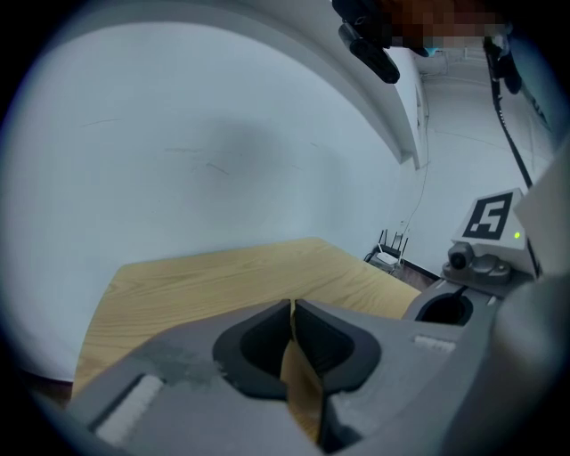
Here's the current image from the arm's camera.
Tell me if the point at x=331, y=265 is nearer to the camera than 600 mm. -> Yes
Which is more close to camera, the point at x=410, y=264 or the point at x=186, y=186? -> The point at x=186, y=186
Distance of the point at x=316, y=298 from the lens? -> 214 mm
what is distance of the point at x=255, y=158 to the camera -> 299 mm
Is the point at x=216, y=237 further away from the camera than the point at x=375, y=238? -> No
